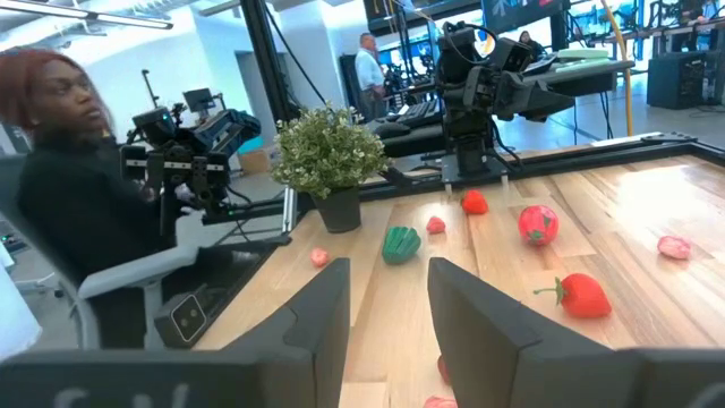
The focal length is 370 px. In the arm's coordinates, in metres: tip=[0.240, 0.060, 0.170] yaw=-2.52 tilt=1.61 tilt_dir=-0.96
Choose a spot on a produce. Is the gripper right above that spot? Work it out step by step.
Produce: at (583, 296)
Spot straight below the gripper: below the image
Error right in the image ~ 0.156 m
Error up in the image ~ 0.191 m
Image right, in the arm's axes = (cos(yaw), sin(yaw)) = (cos(-2.52), sin(-2.52)) = (-0.813, -0.582)
Image up, in the arm's axes = (-sin(yaw), cos(yaw)) = (0.582, -0.813)
Move = error right * image right + error up * image up = 0.156 * (-0.813, -0.582) + 0.191 * (0.582, -0.813) = (-0.016, -0.246) m
Goal = tip + move = (0.240, 0.060) + (-0.016, -0.246) = (0.224, -0.186) m
Distance to move = sqrt((-0.016)**2 + (-0.246)**2) = 0.247 m
Lined up (within 0.02 m)? 0.247 >= 0.02, so no
